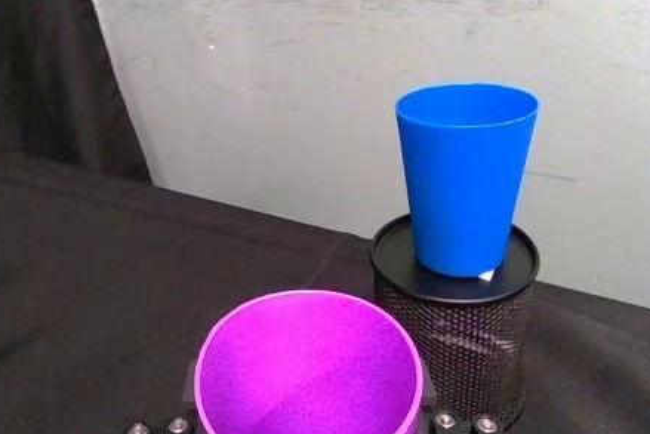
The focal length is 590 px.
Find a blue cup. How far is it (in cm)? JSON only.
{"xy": [464, 132], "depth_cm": 24.4}
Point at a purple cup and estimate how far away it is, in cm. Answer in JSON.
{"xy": [310, 376], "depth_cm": 16.6}
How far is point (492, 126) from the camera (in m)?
0.241
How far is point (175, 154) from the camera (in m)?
1.040
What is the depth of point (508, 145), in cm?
24.7
